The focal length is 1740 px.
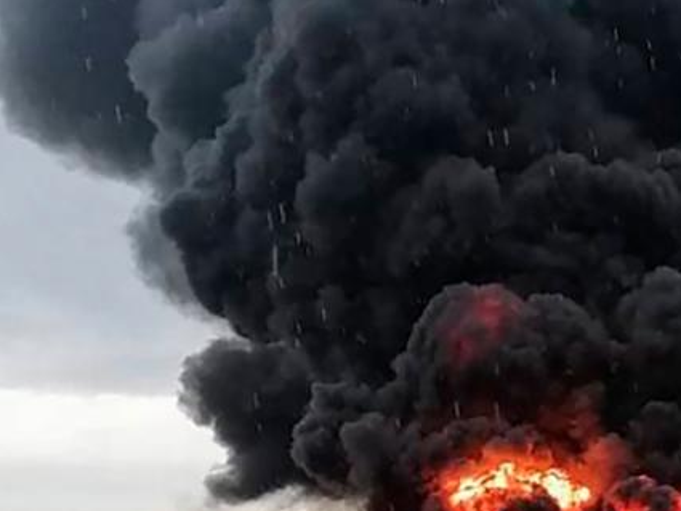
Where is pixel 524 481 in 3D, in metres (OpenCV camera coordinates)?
(6.94, 8.51, 65.28)

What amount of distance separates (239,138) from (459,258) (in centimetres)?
1199

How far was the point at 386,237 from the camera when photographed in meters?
71.4

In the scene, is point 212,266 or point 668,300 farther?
point 212,266

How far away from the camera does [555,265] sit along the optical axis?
223ft

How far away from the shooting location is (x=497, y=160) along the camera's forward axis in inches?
2786

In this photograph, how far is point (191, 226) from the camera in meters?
75.3

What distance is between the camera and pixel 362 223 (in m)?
71.6

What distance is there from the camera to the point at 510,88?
233 ft

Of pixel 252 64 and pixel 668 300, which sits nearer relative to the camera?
pixel 668 300

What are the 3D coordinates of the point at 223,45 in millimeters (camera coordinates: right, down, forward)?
(-5346, -9602, 79804)

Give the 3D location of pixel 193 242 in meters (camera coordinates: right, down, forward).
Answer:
(-6.39, -0.56, 75.62)

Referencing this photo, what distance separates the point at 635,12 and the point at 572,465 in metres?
19.9

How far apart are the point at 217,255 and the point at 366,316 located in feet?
23.8

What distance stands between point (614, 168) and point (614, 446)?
10.8 meters

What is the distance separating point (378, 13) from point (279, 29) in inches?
184

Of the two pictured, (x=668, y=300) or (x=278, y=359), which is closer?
(x=668, y=300)

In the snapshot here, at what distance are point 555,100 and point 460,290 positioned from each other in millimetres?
9767

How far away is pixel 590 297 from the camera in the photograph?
222 ft

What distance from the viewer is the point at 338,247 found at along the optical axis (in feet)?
235

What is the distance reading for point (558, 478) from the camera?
66182 mm
